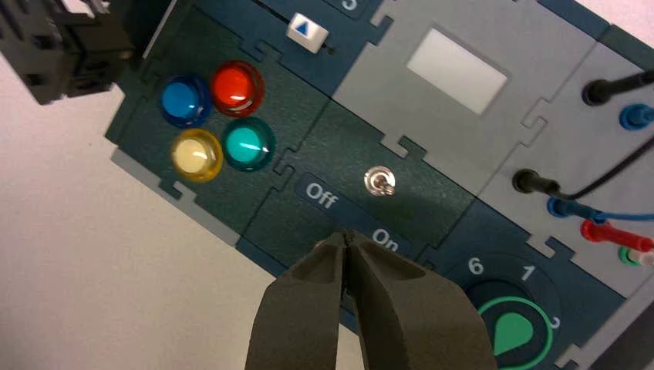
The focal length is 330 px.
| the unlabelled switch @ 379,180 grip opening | 2 cm |
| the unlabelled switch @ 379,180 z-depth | 19 cm |
